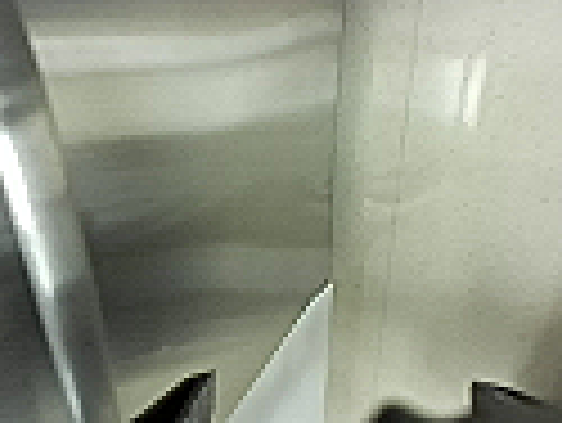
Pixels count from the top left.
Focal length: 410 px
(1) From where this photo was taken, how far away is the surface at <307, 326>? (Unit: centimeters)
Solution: It's about 93.1 centimetres away.
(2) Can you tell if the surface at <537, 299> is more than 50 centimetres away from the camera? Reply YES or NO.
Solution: YES.
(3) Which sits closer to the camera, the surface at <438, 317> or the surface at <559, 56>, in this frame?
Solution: The surface at <559, 56> is closer.
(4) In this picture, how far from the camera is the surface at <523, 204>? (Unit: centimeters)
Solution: Depth: 76.2 centimetres.
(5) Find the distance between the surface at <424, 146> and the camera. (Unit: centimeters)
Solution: 82.6 centimetres from the camera.
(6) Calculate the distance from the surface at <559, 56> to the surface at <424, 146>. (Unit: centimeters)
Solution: Just about 25.9 centimetres.
